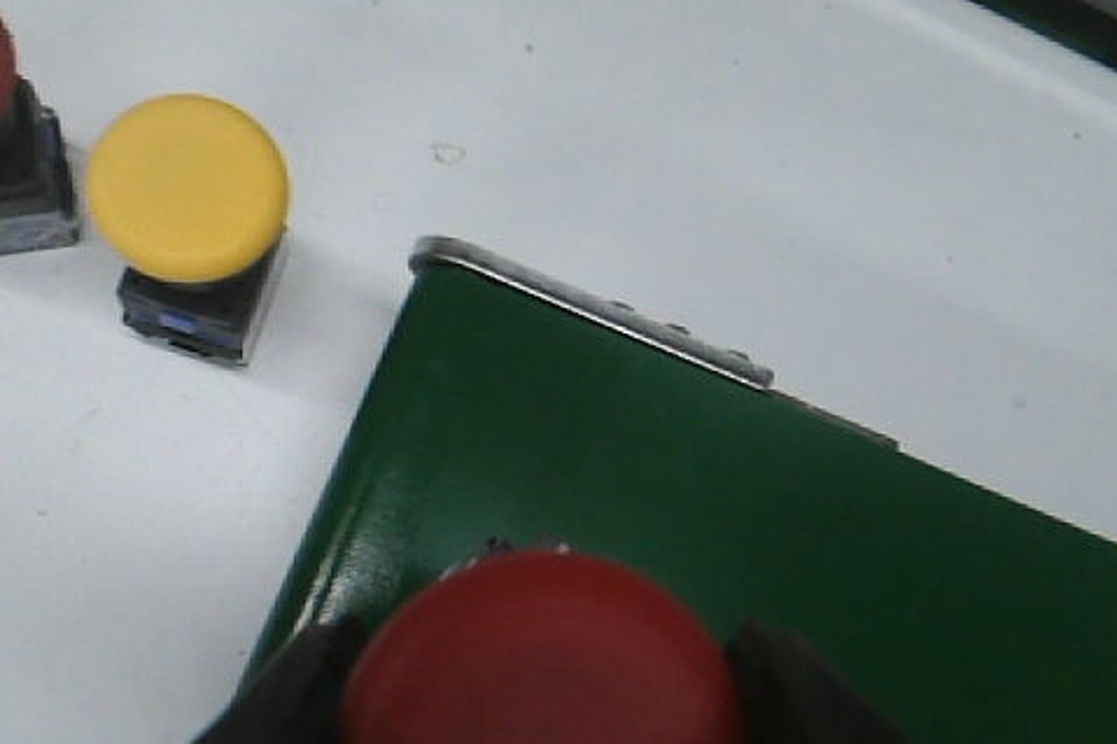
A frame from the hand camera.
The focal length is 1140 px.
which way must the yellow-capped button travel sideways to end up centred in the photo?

right

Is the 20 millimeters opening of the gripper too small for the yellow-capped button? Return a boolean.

true

